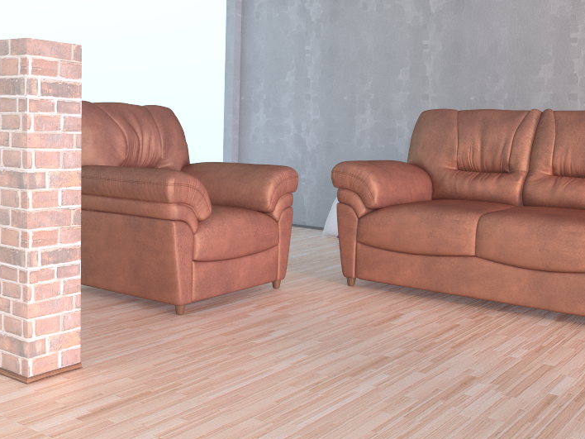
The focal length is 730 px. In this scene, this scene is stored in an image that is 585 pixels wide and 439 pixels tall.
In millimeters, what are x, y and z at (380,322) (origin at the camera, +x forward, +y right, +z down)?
(3144, 376, 441)

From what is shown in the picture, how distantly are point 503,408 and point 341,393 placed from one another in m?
0.49

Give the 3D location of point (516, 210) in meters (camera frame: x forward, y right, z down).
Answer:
(3.53, 1.08, -0.04)

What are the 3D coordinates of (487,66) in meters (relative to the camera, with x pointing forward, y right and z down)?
(5.08, 1.36, -1.07)

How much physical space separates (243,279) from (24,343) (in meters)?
1.32

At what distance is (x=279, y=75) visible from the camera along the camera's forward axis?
6123mm

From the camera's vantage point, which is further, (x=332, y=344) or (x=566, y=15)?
(x=566, y=15)

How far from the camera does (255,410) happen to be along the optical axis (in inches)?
84.0

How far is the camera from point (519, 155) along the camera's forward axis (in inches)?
155

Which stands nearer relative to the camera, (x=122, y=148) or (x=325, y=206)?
(x=122, y=148)

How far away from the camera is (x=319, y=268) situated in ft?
14.2

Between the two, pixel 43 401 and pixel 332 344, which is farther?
pixel 332 344

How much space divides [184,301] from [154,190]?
0.49m

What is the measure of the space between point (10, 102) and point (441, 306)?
214 centimetres

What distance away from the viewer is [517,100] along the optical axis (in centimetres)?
498

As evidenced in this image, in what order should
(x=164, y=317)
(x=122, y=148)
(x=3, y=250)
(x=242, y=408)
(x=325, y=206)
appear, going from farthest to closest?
(x=325, y=206) → (x=122, y=148) → (x=164, y=317) → (x=3, y=250) → (x=242, y=408)

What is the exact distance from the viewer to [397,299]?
3587 millimetres

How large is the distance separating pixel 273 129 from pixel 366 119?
0.91 metres

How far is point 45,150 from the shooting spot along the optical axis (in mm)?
2255

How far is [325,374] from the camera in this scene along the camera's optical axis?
8.06ft

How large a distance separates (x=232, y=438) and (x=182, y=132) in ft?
7.71

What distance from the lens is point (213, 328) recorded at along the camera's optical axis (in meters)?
2.97

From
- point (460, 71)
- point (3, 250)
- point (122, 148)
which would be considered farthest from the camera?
point (460, 71)
